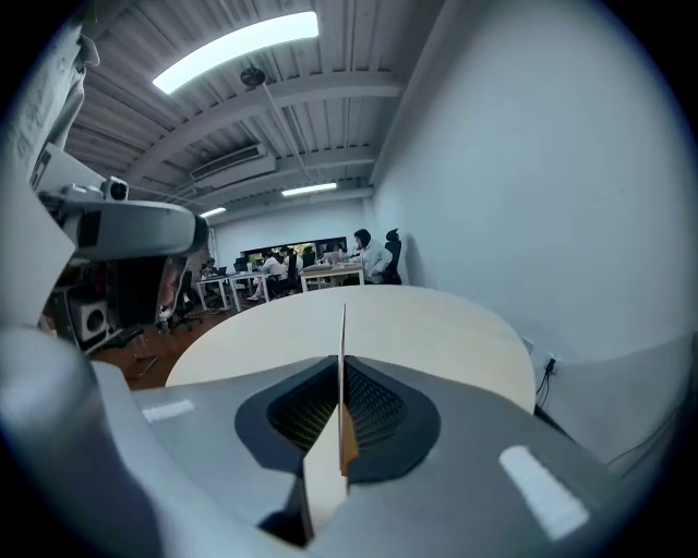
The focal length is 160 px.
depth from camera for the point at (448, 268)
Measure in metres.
That's 1.366 m.
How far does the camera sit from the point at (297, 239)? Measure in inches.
Roughly 155.8 in.
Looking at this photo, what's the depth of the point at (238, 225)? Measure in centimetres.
It's 386.6 cm away.
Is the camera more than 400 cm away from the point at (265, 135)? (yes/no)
no
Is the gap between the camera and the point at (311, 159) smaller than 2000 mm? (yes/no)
no
